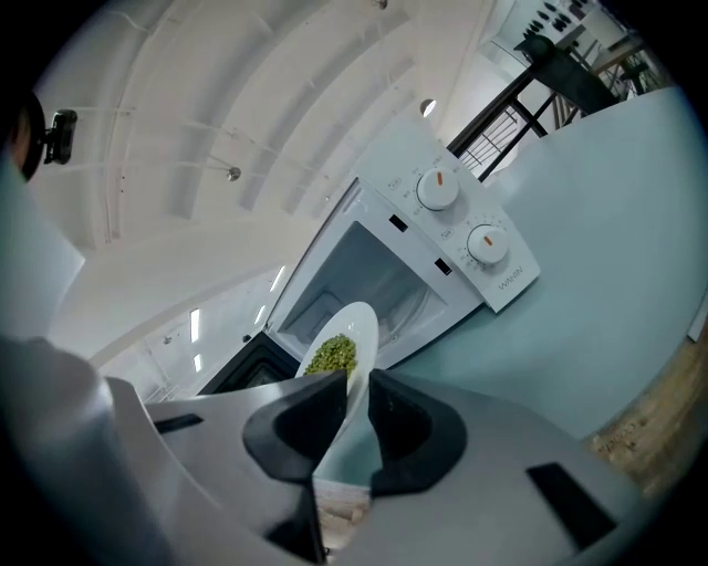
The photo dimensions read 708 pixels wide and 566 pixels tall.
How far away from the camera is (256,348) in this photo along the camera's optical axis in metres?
0.291

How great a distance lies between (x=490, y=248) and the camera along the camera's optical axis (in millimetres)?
137

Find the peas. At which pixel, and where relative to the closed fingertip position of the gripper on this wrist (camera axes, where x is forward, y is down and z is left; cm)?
[331,355], offset (4.3, 1.3, 1.6)

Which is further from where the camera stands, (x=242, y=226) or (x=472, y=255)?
(x=242, y=226)

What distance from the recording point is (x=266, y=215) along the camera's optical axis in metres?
3.525

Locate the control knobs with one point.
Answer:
(439, 189)

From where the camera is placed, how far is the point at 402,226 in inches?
7.73

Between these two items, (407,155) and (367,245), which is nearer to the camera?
(407,155)

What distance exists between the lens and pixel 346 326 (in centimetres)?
15.7

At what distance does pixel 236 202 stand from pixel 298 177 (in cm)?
153.8

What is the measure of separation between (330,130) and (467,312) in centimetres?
441.4

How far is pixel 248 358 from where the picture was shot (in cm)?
27.1

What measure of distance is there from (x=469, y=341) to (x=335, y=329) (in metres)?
0.185

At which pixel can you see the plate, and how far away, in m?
(360, 333), 0.141 m

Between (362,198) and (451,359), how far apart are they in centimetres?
24.8

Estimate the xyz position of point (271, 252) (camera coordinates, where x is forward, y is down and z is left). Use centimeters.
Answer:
(305.1, -63.9, 166.9)

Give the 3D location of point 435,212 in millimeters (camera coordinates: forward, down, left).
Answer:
(152, -73, -80)

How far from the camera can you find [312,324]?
0.443 m

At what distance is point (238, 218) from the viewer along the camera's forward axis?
2.825m

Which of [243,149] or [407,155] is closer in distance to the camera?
[407,155]
